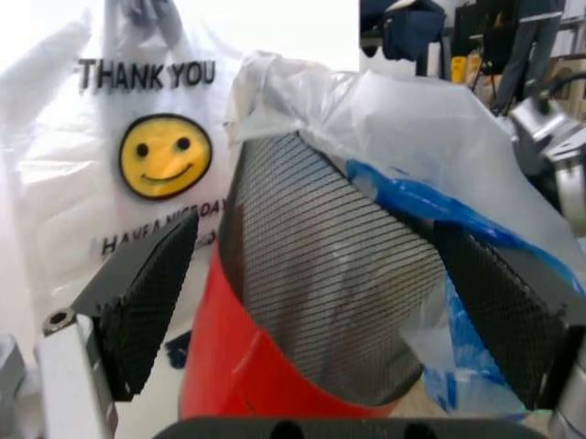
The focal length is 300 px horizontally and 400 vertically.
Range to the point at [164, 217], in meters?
0.408 meters

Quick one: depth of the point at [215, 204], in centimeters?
45.7 centimeters

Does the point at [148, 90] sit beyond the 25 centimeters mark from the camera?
Yes

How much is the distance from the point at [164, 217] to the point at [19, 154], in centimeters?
15.6 centimeters

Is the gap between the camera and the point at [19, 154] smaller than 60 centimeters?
Yes

